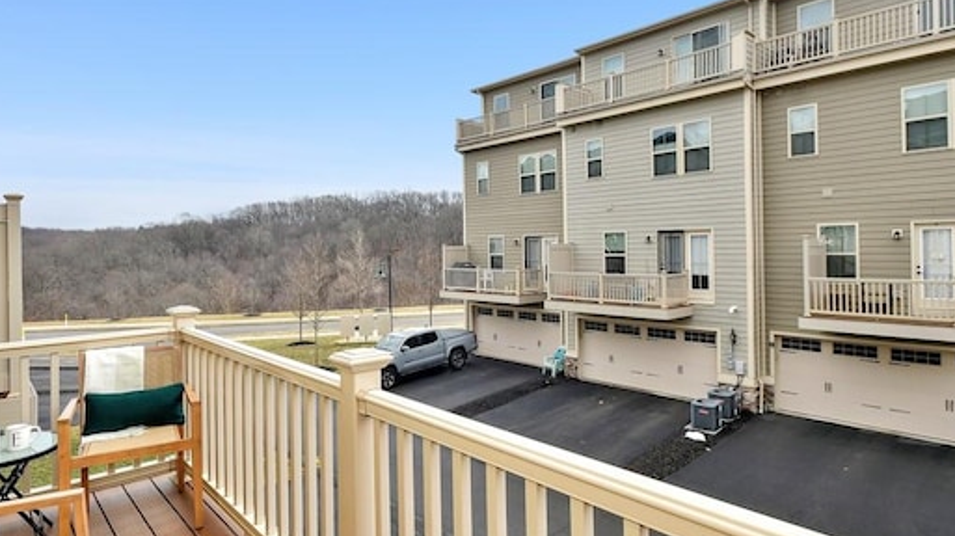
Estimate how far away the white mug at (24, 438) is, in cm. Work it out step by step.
Edges: (4, 431), (40, 431)
Actual size ≈ 19.4 cm
Size in pixels = 40 − 4 = 36 px
Focal length ≈ 550 px
Distance from the camera = focal length × actual size ÷ size in pixels = 550 × 19.4 ÷ 36 = 296.4 cm
